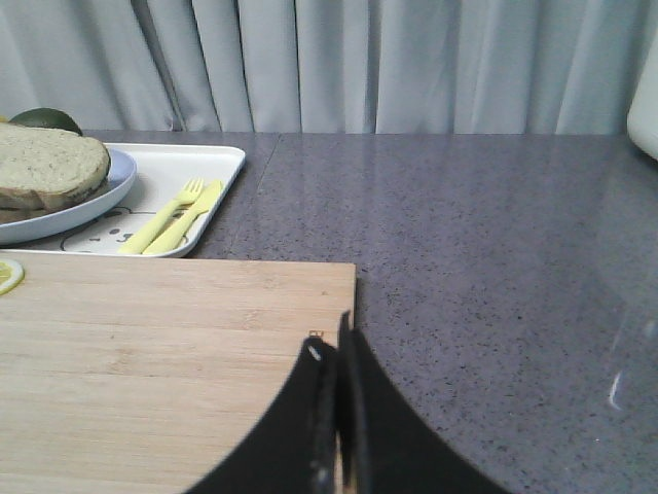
Pick the nearer of point (357, 42) and point (178, 311).
Point (178, 311) is the nearer one.

What's the z-distance of point (149, 373) from the camera in inches?
It's 12.2 in away.

Of point (242, 423) and point (170, 316), which sits deeper in the scene?
Point (170, 316), it's more distant.

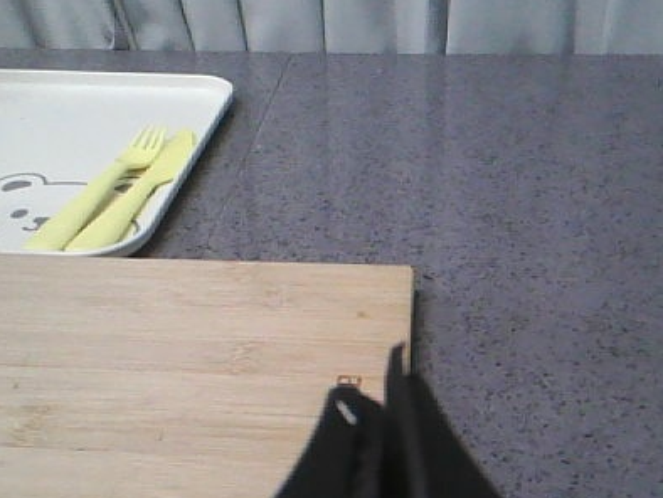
Pick the nearer of point (71, 175) and point (320, 327).
Point (320, 327) is the nearer one.

What's the z-distance of point (578, 246) from the camera in inches?
It's 17.8 in away.

Of point (132, 345) and point (650, 108), which sits deeper in the scene?
Point (650, 108), it's more distant.

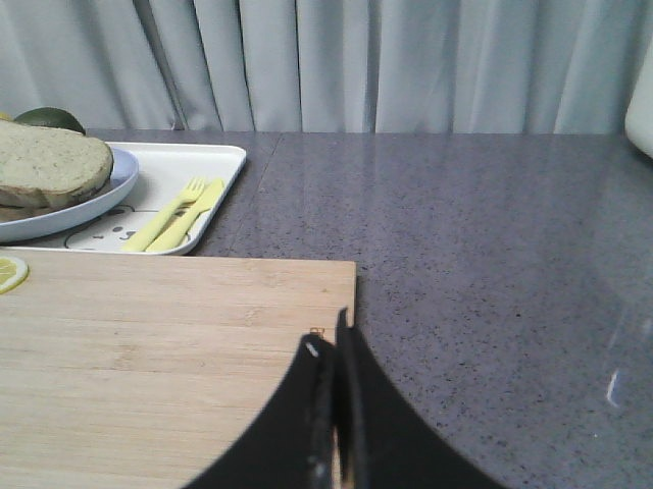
Pick the nearer of point (112, 86) and point (443, 219).
Point (443, 219) is the nearer one.

What's the z-distance of point (357, 279) from the camera in inches?
It's 16.5 in away.

Of point (153, 87) and point (239, 302), which sits deeper in the scene?
Point (153, 87), it's more distant.

